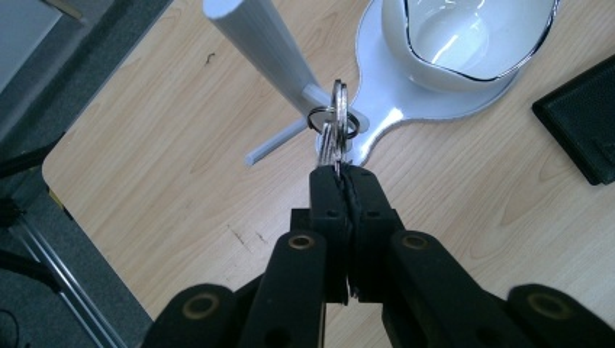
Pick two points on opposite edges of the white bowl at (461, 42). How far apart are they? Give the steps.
Real span: about 11.7 cm
Edge pixels: (388, 45), (540, 45)
Span in the image = 540 - 388 = 152 px
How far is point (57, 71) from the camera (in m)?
1.153
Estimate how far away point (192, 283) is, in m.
0.366
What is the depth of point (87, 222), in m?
0.403
